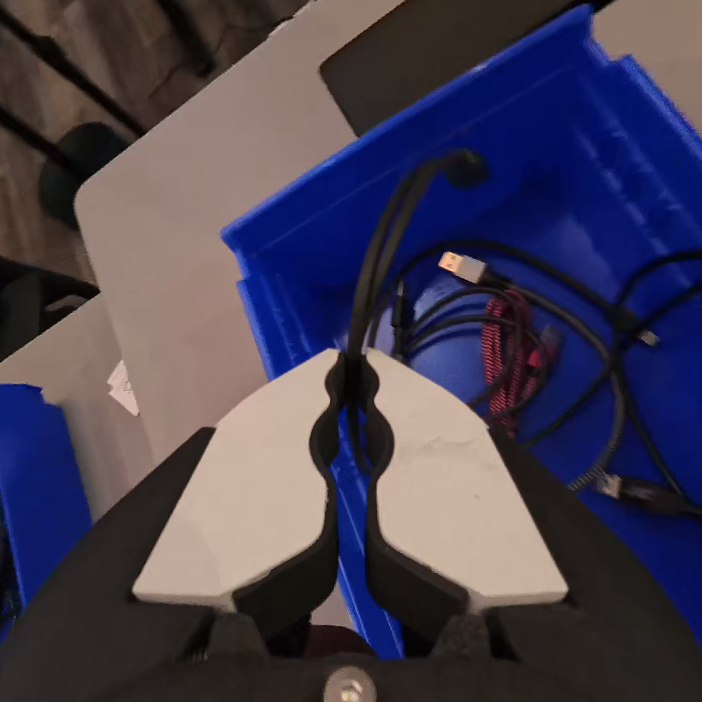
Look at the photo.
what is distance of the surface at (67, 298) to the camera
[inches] 34.5 inches
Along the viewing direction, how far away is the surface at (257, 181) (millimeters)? 393 millimeters
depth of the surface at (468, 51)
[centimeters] 35.8 centimeters
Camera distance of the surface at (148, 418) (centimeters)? 36.6 centimeters
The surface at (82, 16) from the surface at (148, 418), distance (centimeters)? 228.4 centimeters
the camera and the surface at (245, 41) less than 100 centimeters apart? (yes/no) no
